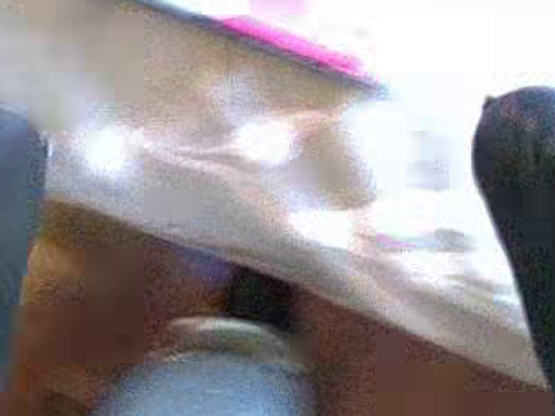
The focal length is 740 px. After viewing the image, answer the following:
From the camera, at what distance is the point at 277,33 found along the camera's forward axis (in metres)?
0.23

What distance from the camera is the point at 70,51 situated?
0.800ft

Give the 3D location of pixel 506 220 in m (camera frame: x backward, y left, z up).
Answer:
(-0.095, -0.030, -0.002)

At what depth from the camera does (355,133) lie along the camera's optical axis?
0.780ft

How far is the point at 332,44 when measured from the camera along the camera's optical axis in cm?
23.2

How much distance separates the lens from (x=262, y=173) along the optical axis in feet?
0.80

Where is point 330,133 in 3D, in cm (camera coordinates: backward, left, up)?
(-23.8, -1.7, 2.4)

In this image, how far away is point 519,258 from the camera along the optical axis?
92 mm

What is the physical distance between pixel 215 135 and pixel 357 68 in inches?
2.04

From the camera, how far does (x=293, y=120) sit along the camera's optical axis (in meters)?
0.24

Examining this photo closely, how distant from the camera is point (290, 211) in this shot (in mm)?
246

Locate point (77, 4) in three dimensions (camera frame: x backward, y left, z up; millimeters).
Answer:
(-239, 67, 68)

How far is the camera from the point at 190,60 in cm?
23.8
